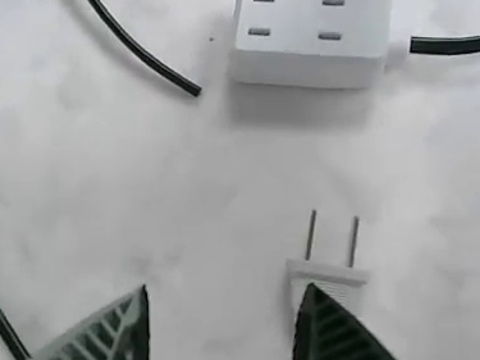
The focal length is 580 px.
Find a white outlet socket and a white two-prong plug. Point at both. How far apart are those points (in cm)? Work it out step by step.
White outlet socket: pixel (310, 33), depth ≈ 17.9 cm
White two-prong plug: pixel (328, 270), depth ≈ 17.4 cm
Gap in the image plane ≈ 7.2 cm
Depth gap = 17.9 − 17.4 = 0.5 cm
Straight-line distance = √(gap in the image plane² + depth gap²) = √(7.2² + 0.5²) = 7.2 cm
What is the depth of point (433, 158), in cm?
17.7
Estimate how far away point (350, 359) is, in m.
0.11
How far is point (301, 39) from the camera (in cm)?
17.9
